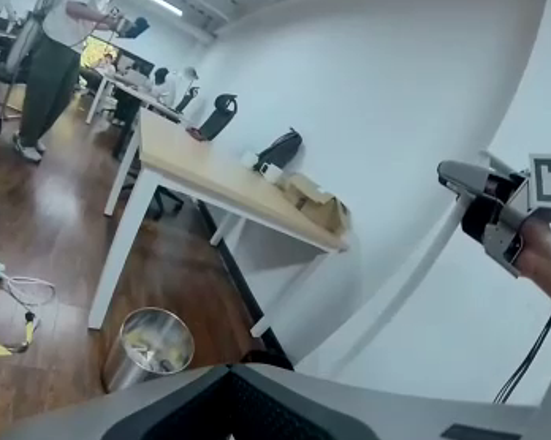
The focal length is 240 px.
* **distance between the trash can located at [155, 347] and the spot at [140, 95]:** 235 centimetres.
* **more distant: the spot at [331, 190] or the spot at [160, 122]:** The spot at [331, 190].
